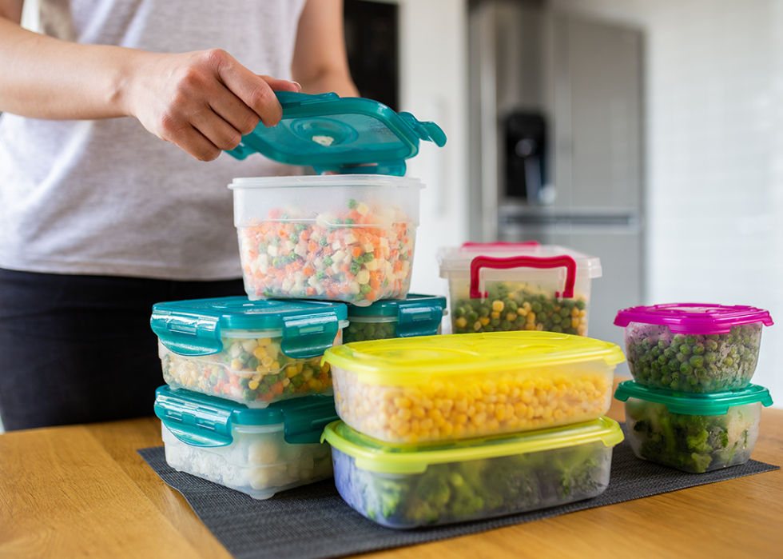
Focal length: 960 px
* **nearest to cam (the teal plastic lid at [339, 136]|the container filled with broccoli at [470, 473]):** the container filled with broccoli
* **the spot at [246, 88] camera range:** 709 millimetres
* **distance camera to the meal prep container at [470, 385]:** 630 millimetres
* **the meal prep container at [470, 385] to the container filled with broccoli at [470, 473] dist:** 58 millimetres
